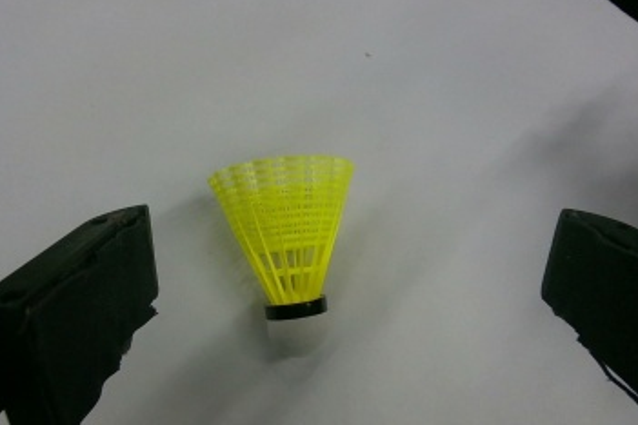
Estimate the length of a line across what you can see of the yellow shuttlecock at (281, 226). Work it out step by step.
True size: about 6.4 cm
Edge pixels: (281, 157), (281, 318)
Size in pixels = 318 - 157 = 161 px
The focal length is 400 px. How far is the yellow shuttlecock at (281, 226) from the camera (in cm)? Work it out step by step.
Distance = focal length * true size / size in pixels = 400 * 6.4 / 161 = 15.9 cm
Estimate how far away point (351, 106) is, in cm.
24.0
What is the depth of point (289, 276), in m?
0.160
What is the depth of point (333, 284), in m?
0.194
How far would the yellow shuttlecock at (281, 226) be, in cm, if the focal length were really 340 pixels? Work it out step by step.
Distance = focal length * true size / size in pixels = 340 * 6.4 / 161 = 13.5 cm
